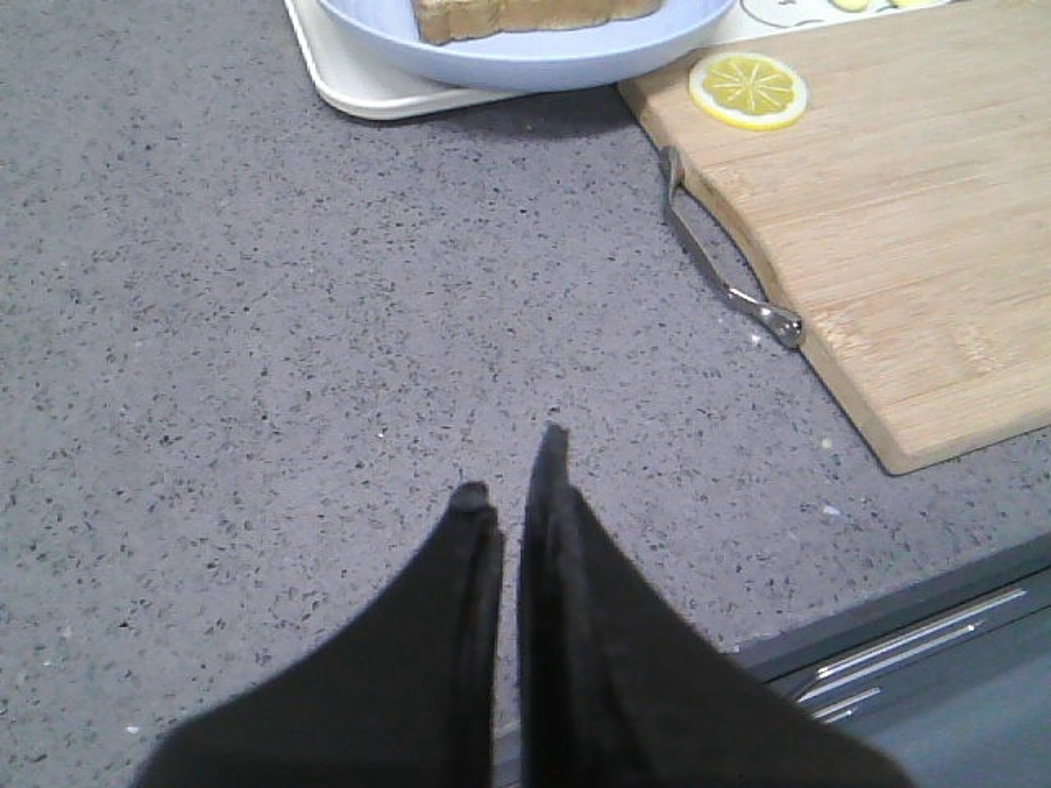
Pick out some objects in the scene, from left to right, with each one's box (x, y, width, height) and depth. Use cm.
white tray: [284, 0, 614, 120]; 40.8 cm
light blue plate: [319, 0, 417, 92]; 35.7 cm
wooden cutting board: [621, 0, 430, 473]; 34.6 cm
yellow lemon slice: [688, 51, 120, 79]; 39.0 cm

